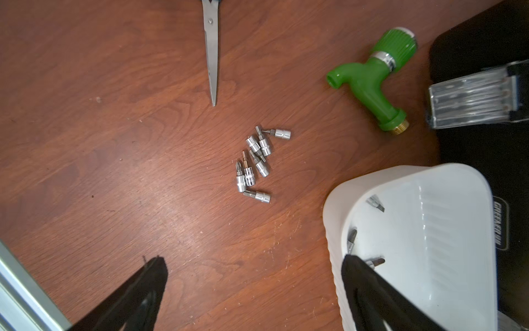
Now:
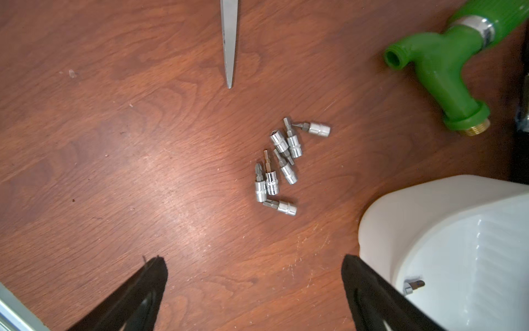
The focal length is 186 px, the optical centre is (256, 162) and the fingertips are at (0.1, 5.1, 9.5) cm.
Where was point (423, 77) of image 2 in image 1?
[355, 93]
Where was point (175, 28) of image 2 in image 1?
[174, 66]
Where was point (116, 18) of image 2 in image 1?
[132, 61]
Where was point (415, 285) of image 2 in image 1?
[377, 262]
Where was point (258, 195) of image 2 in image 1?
[239, 186]
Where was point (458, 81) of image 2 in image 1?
[380, 95]
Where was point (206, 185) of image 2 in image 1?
[198, 181]
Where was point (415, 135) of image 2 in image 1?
[359, 136]
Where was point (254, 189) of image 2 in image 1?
[235, 182]
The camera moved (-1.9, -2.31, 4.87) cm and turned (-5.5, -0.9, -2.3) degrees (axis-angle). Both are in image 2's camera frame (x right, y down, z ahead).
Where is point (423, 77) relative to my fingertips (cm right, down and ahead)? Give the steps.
Match in image 1: (355, 93)
Lens distortion: small
Corrected for the turn = (355, 93) rotated by (5.5, 0.9, 2.3) degrees = (366, 76)
Shift in x = 366 - 423 = -57 px
Pixels from centre = 366 - 256 = 110 px
Depth = (focal length × move right - pixels from centre × move ahead) / shift = (186 × (-1.9) - 110 × 4.87) / (-57) = (-353.4 - 535.7) / (-57) = -889.1 / (-57) = 15.6 cm
Right of the camera ≈ 14.1 cm
Down from the camera ≈ -6.7 cm
Offset = (right, down, depth) - fingertips = (14.1, -6.7, 15.6) - (0.1, 5.1, 9.5) = (14.0, -11.8, 6.1) cm
Would closing now pinch that exact spot? no
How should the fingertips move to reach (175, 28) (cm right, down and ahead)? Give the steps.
Match in image 1: (174, 66)
Lens distortion: small, but non-square pixels can throw off triangulation
Depth ≈ 13.9 cm
Right of the camera ≈ -6.0 cm
Down from the camera ≈ -9.4 cm
Offset = (right, down, depth) - fingertips = (-6.0, -9.4, 13.9) - (0.1, 5.1, 9.5) = (-6.1, -14.5, 4.4) cm
Would closing now pinch that exact spot? no
